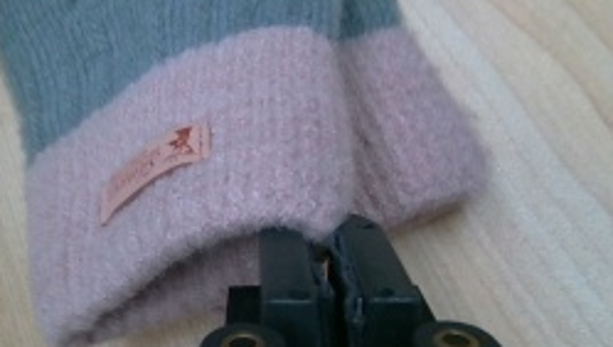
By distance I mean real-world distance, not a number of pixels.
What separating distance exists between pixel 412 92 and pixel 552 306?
0.063 meters

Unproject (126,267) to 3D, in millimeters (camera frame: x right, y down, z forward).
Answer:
(-34, 17, 97)

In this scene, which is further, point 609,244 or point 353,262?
point 609,244

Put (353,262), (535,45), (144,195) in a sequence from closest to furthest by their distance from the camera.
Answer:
(353,262) → (144,195) → (535,45)

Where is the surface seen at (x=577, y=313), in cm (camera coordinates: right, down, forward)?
(6.6, 3.5, 13.3)

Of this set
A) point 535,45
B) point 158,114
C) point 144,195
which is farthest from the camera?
point 535,45

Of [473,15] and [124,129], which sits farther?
[473,15]

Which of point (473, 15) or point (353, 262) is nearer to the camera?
point (353, 262)

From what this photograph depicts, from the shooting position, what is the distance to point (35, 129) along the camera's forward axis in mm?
153

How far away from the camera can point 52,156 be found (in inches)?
5.43

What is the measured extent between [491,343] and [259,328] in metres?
0.031

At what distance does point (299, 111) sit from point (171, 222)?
0.032m

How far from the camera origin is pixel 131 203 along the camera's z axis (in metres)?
0.115

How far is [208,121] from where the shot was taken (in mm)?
119

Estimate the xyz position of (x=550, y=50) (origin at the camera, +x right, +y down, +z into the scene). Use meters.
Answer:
(0.067, -0.034, 0.157)

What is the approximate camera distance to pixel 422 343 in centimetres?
7.0

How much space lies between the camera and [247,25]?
0.136 m

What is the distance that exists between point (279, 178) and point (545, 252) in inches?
3.13

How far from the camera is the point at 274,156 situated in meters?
0.099

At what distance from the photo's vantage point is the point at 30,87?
160 mm

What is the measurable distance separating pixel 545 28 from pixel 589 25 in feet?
0.039

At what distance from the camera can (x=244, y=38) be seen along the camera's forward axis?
0.442ft

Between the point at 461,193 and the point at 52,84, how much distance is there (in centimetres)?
11.9
